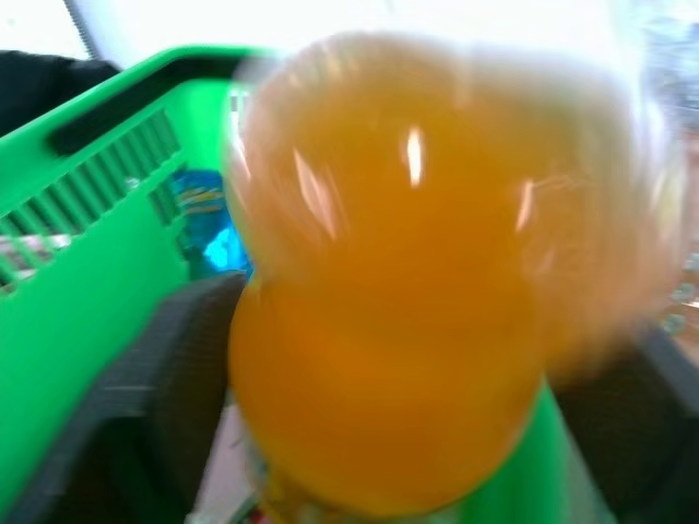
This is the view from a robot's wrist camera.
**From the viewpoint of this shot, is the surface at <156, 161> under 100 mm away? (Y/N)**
N

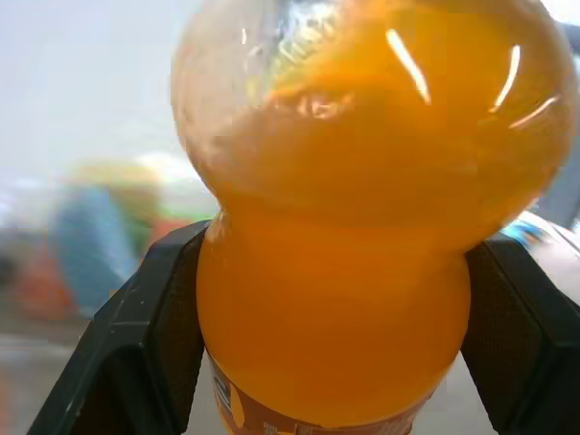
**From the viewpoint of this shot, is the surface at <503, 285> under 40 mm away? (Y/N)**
N

